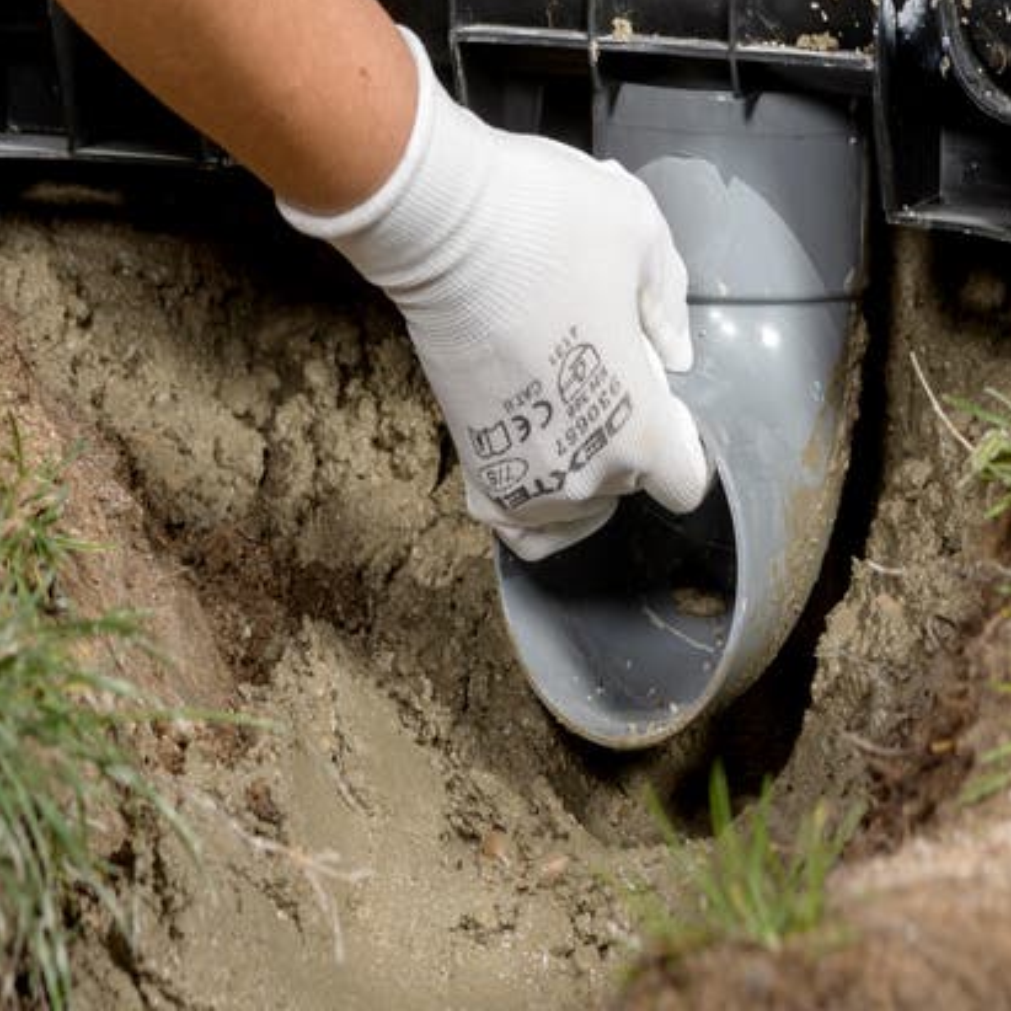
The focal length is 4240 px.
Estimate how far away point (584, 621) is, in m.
1.343
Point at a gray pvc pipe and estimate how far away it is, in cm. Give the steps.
Location: (749, 409)
Endpoints: (635, 749), (793, 99)
Span in pixels = sqrt((793 - 635)**2 + (749 - 99)**2) = 669 px
True span ~ 21.2 cm
Distance = focal length * true span / span in pixels = 4240 * 21.2 / 669 = 134.4 cm
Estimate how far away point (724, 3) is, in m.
1.335
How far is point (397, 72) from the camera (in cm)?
116.2
